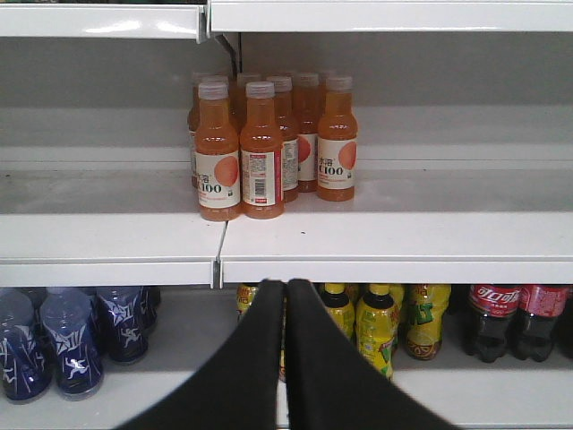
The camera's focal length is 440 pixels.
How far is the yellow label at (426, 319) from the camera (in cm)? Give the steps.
Actual size: about 5.6 cm
Edges: (409, 316), (441, 322)
Size in pixels = sqrt((441 - 409)^2 + (322 - 316)^2) = 33 px
Depth = focal length * actual size / size in pixels = 440 * 5.6 / 33 = 74.7 cm
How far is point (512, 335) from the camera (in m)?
0.797
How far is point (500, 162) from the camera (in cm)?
86.8
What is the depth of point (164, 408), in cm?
6.2
